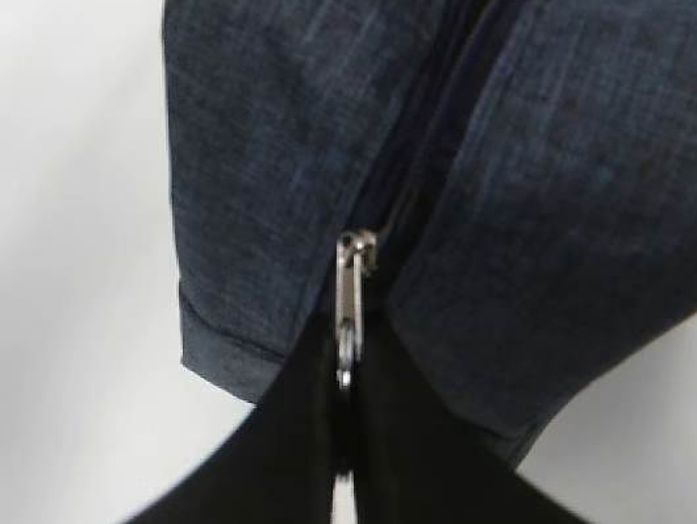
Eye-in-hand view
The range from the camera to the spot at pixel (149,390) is 290 mm.
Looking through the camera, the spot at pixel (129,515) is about 270 mm away.
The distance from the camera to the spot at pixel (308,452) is 76 mm.
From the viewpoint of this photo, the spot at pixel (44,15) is 388 mm away.
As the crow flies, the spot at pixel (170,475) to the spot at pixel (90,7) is 281 mm.
